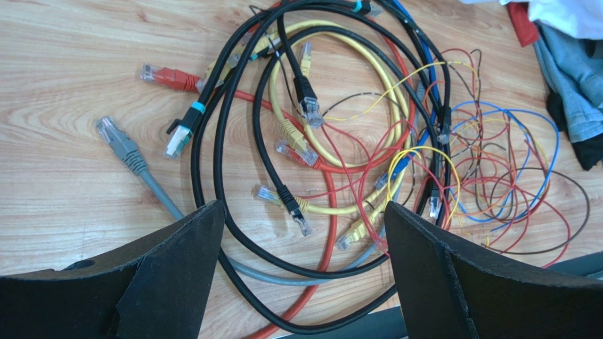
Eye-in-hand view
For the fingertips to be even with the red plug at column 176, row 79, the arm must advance 4.6in.
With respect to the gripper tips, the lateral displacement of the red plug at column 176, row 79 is 3.8in left.
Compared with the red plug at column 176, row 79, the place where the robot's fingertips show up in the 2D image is lower.
